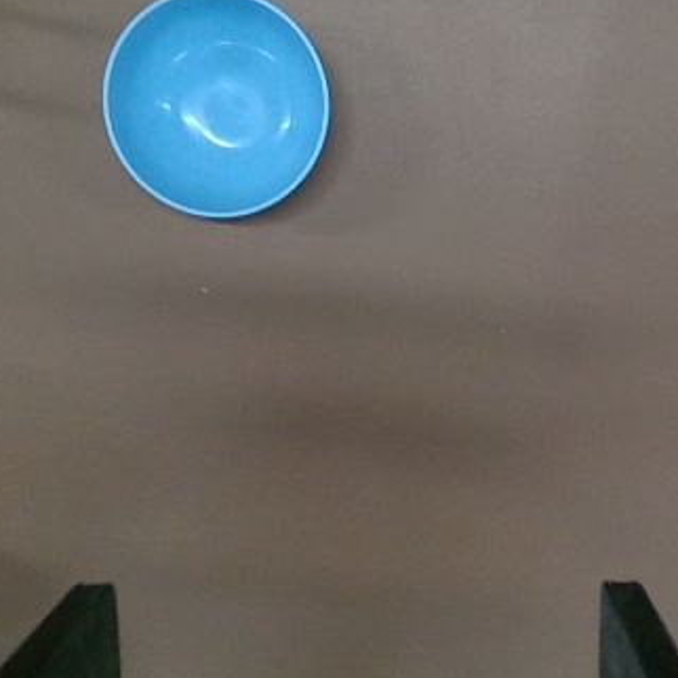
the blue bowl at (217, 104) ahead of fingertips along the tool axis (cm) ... 37.5
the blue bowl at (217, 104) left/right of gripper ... left
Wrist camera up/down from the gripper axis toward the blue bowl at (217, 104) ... up
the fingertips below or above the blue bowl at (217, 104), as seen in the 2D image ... below
